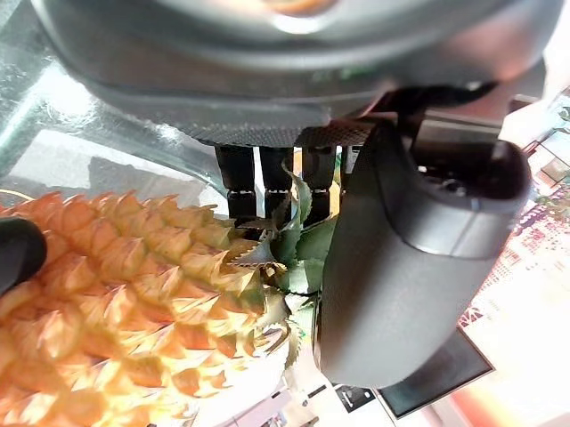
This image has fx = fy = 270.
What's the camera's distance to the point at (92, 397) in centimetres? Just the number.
8.5
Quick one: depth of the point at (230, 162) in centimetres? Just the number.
12.5
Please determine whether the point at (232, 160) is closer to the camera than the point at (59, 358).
No.
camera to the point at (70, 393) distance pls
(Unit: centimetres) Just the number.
8.3
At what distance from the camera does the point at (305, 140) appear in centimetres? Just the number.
9.4
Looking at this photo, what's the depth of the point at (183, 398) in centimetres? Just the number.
9.6
